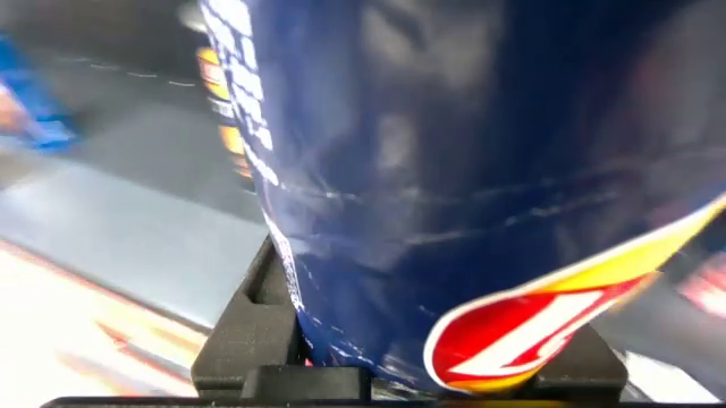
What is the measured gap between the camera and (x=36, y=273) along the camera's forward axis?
410mm

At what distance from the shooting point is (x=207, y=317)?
36.8 centimetres

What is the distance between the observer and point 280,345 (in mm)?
74

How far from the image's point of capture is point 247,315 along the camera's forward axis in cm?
8.0

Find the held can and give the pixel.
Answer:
(454, 170)

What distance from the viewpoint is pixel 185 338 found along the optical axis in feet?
1.167

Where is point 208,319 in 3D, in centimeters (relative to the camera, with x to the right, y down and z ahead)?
(-15.2, 11.5, 36.7)

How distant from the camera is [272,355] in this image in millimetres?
72

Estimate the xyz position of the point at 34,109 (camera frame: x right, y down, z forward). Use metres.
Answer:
(-0.387, -0.112, 0.436)

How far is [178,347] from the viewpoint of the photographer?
0.351 meters

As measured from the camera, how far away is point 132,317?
371mm
